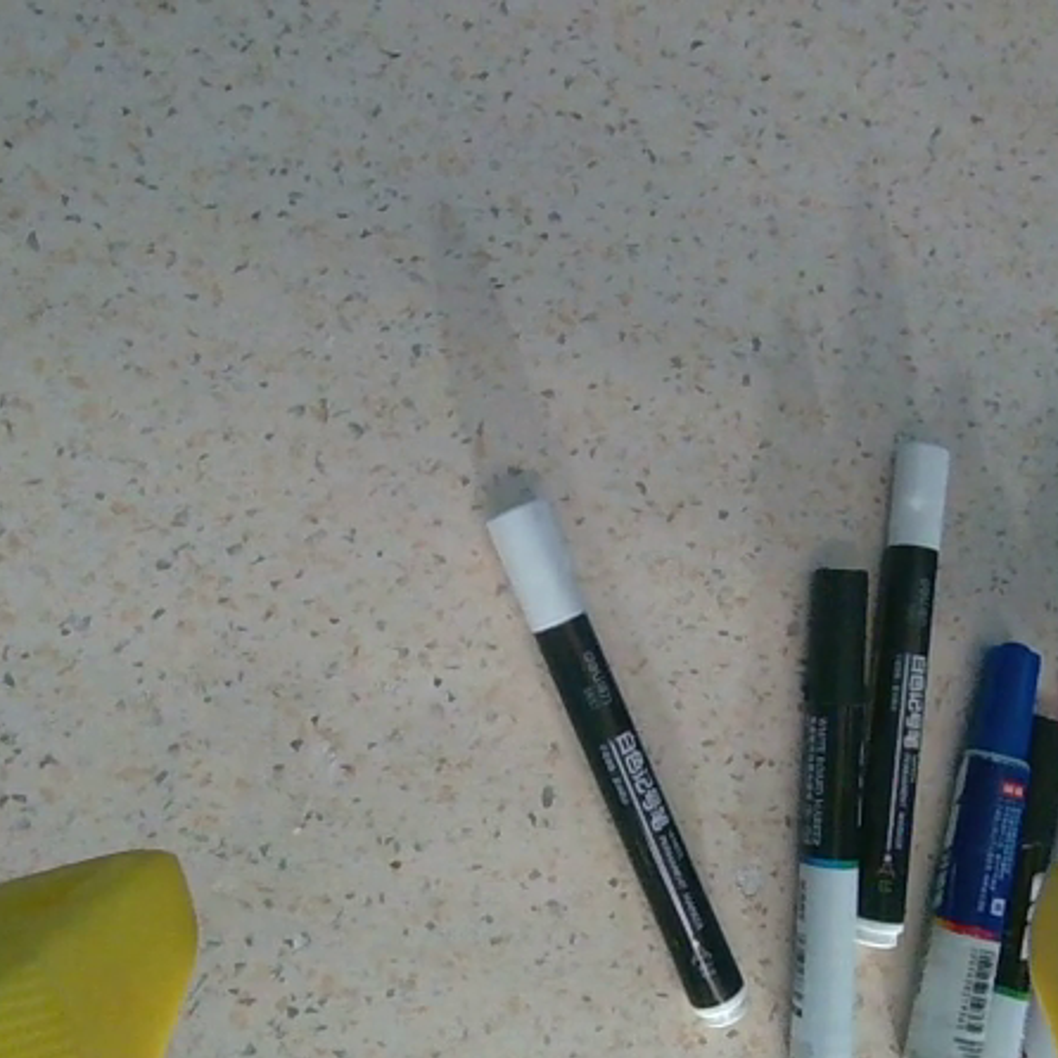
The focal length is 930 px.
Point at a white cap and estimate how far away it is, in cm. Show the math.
Location: (530, 544)
Edge pixels: (515, 509), (562, 623)
Apparent span = sqrt((562 - 515)^2 + (623 - 509)^2) = 123 px
Actual span ≈ 3.1 cm
Depth = focal length * actual span / apparent span = 930 * 3.1 / 123 = 23.4 cm
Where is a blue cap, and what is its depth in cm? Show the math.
Location: (1009, 677)
Edge pixels: (997, 752), (1015, 645)
Apparent span = sqrt((1015 - 997)^2 + (752 - 645)^2) = 109 px
Actual span ≈ 3.3 cm
Depth = focal length * actual span / apparent span = 930 * 3.3 / 109 = 28.2 cm
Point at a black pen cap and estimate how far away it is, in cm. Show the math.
Location: (840, 591)
Edge pixels: (834, 706), (839, 571)
Apparent span = sqrt((839 - 834)^2 + (706 - 571)^2) = 135 px
Actual span ≈ 3.8 cm
Depth = focal length * actual span / apparent span = 930 * 3.8 / 135 = 26.2 cm
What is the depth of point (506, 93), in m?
0.252
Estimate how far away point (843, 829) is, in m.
0.251
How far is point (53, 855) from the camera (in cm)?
20.3
